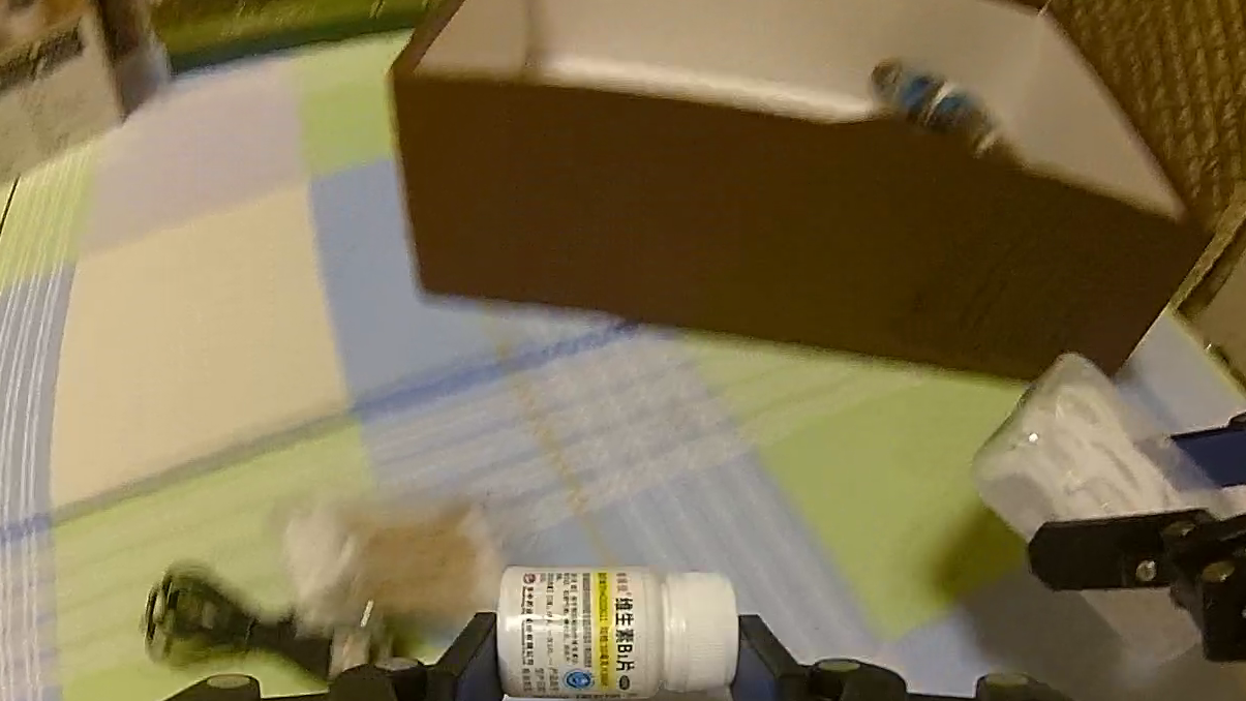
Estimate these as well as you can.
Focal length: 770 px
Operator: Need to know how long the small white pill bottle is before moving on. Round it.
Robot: 5 centimeters.
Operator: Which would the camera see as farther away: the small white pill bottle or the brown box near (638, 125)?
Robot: The brown box.
